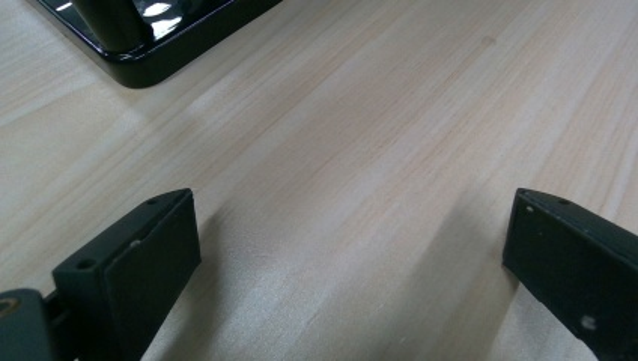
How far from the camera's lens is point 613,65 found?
0.135 meters

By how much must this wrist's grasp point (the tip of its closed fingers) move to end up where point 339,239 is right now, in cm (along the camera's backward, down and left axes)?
(1.2, 1.1, 0.3)

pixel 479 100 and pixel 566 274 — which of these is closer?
pixel 566 274

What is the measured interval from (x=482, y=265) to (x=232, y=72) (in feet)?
0.374

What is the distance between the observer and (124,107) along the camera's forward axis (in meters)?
0.123

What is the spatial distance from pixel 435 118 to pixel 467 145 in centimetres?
1.5

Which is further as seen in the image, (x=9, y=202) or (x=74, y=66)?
(x=74, y=66)

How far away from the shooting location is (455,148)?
0.382 ft

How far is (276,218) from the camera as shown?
0.104 m

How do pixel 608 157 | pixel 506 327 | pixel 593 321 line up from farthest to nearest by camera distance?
pixel 608 157 → pixel 506 327 → pixel 593 321

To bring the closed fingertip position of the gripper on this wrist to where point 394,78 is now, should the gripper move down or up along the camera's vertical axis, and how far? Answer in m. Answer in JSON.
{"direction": "up", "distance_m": 0.048}

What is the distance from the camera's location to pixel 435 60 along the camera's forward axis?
0.136 meters

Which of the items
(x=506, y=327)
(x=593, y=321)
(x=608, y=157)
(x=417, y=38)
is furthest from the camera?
(x=417, y=38)

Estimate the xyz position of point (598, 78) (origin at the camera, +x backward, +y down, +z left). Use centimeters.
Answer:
(-13.1, -4.1, -11.3)

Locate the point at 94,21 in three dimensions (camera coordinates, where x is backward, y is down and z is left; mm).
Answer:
(-109, -53, 76)

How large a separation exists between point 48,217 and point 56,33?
0.089m

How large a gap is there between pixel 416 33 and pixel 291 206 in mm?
97

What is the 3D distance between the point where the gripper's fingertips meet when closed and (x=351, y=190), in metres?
0.007

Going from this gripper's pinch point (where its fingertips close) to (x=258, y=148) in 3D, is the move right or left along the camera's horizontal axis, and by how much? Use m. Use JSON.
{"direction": "left", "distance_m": 0.031}

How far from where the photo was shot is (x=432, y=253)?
0.099 m

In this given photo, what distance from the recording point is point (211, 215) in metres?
0.104

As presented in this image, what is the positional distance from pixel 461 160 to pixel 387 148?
0.026m

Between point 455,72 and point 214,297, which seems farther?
point 455,72

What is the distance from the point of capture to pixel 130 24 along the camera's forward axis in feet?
0.370

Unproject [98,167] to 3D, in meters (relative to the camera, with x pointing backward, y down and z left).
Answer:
(-0.112, -0.005, 0.076)

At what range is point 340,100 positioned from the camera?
12.6cm

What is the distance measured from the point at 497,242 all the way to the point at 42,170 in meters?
0.152
